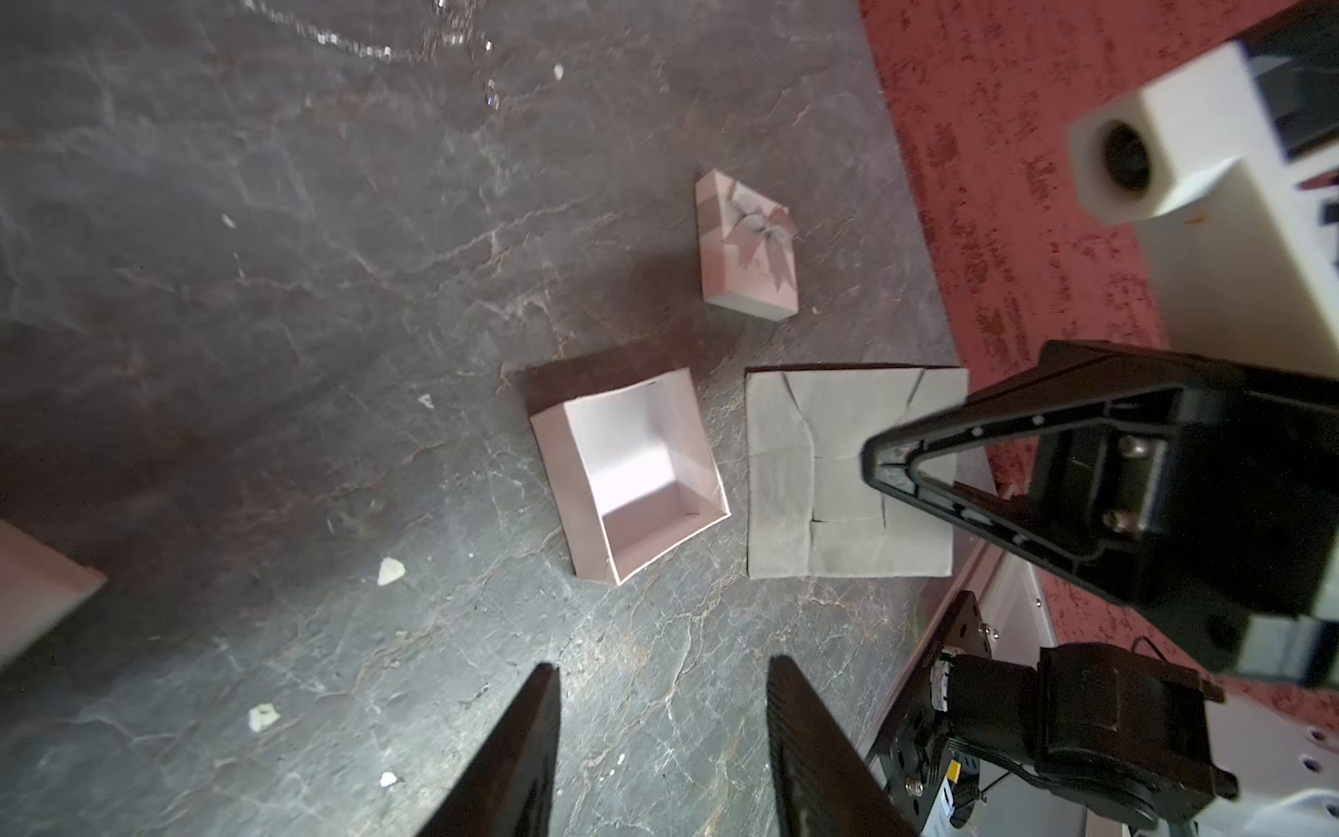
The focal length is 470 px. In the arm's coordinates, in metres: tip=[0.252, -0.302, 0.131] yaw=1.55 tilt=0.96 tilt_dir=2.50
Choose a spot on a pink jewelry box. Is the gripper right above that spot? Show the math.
Pink jewelry box: at (631, 471)
Spot straight below the gripper: (473, 620)
Gap right in the image ~ 0.072 m
Gap up in the image ~ 0.061 m
Image right, in the arm's axes = (cos(yaw), sin(yaw)) = (cos(1.55), sin(1.55)) = (0.021, 1.000)
Image up, in the arm's axes = (-sin(yaw), cos(yaw)) = (-1.000, 0.021)
Move = gap right * image right + gap up * image up = 0.072 * (0.021, 1.000) + 0.061 * (-1.000, 0.021) = (-0.059, 0.073) m
New position = tip + move = (0.252, -0.302) + (-0.059, 0.073) = (0.193, -0.229) m
Distance to move = sqrt((-0.059)**2 + 0.073**2) = 0.094 m
Lined up (within 0.02 m)? 0.094 >= 0.02, so no
